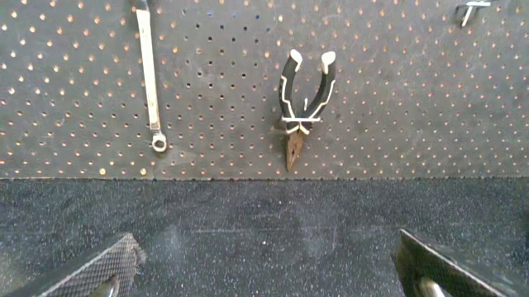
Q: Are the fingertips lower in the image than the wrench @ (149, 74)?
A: Yes.
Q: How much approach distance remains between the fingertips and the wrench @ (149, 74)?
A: Still 22.6 cm.
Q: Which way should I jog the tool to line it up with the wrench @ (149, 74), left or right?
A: Pretty sure it's left.
